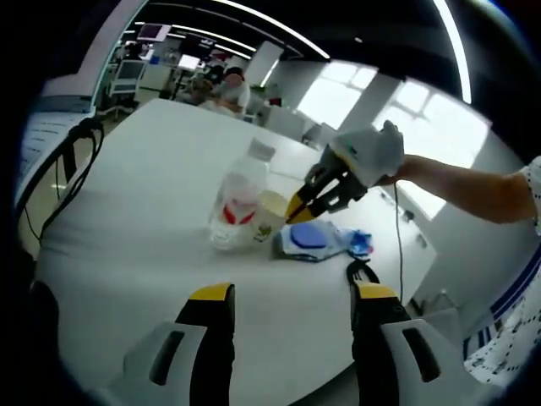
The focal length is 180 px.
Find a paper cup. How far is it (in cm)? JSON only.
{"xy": [267, 222], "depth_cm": 26.6}
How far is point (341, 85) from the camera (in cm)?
311.9
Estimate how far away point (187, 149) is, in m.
0.433
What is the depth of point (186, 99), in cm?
165.3
